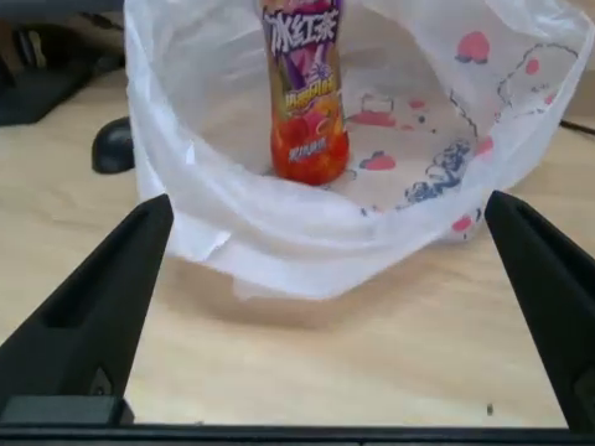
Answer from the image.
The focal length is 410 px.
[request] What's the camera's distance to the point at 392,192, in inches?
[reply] 12.1 in
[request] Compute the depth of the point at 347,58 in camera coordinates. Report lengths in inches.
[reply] 17.6 in
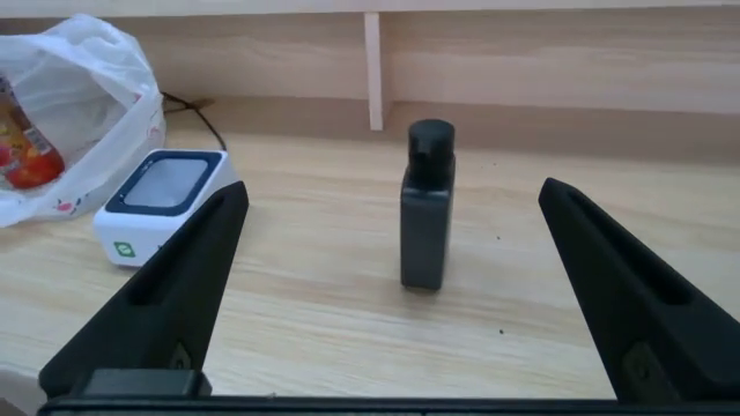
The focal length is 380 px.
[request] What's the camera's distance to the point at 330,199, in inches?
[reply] 16.9 in
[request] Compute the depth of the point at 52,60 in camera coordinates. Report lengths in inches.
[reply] 20.5 in
